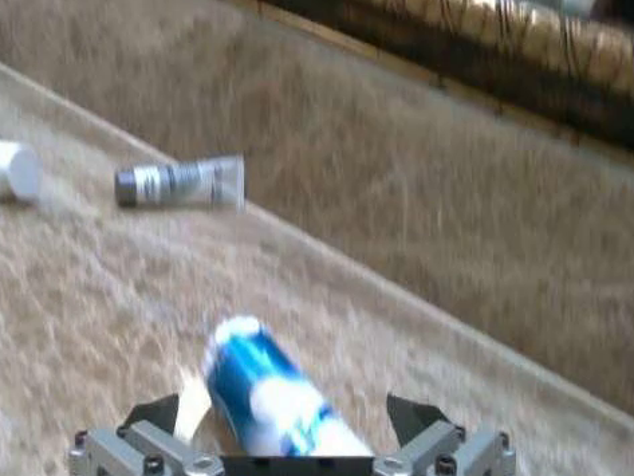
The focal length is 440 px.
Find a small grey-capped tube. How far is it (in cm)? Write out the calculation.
Location: (211, 183)
Edge pixels: (114, 182), (244, 182)
Size in the image = 244 - 114 = 130 px
Actual size ≈ 11.5 cm
Depth = focal length * actual size / size in the image = 440 * 11.5 / 130 = 38.9 cm
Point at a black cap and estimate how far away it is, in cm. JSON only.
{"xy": [125, 180], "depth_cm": 34.9}
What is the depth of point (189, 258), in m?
0.327
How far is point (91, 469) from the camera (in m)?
0.144
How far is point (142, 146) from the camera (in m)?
0.441
